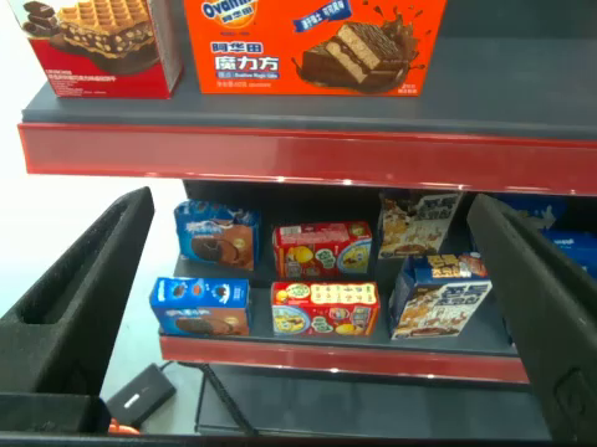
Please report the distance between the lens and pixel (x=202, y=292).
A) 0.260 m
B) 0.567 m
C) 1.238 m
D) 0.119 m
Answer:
B) 0.567 m
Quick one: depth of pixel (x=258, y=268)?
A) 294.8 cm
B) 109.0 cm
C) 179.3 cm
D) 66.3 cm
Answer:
D) 66.3 cm
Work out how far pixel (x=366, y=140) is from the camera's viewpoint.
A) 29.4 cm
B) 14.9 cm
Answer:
A) 29.4 cm
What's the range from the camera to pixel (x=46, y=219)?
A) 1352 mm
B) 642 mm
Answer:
A) 1352 mm
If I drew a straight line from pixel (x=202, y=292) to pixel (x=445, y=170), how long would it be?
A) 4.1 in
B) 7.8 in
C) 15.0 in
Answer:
C) 15.0 in
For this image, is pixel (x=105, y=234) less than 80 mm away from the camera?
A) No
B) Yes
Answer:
A) No
